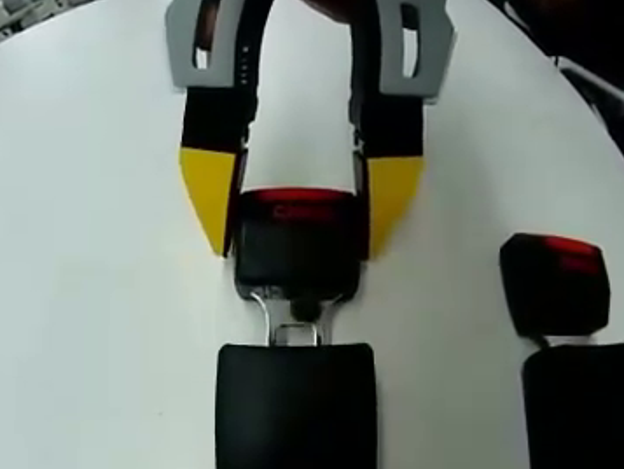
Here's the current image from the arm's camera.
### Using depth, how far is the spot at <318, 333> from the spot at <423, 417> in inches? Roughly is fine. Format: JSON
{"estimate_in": 2}

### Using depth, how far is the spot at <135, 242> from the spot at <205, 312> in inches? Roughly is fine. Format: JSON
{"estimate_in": 2}

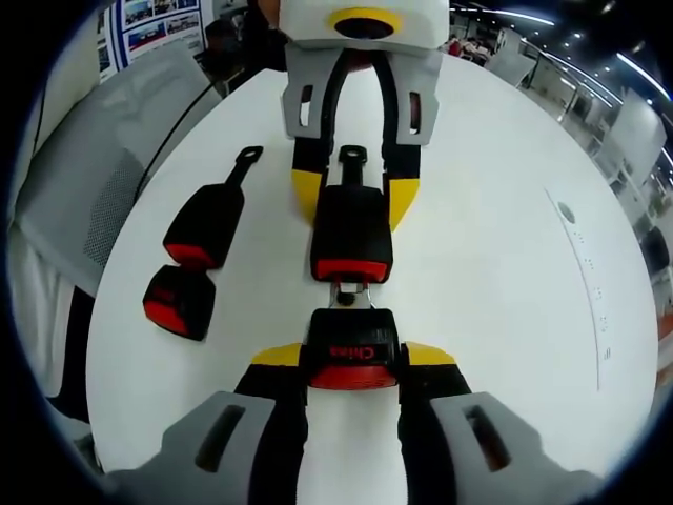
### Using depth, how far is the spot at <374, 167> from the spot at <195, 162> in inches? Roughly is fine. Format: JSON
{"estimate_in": 9}

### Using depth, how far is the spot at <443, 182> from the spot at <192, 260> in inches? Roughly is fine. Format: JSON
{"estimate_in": 10}

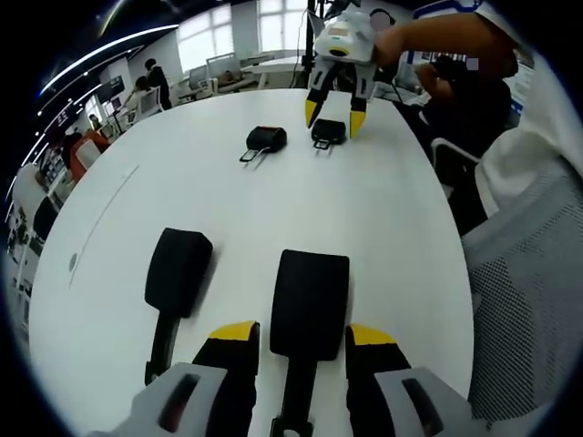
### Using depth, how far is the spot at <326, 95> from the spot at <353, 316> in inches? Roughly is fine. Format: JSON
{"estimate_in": 12}

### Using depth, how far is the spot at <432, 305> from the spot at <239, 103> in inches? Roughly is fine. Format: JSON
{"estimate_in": 24}

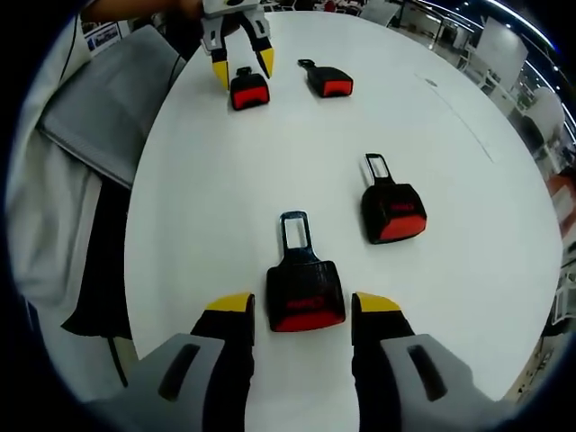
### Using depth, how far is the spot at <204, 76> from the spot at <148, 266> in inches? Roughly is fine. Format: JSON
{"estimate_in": 15}

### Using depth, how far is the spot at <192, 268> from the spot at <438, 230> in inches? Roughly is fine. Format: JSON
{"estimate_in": 9}

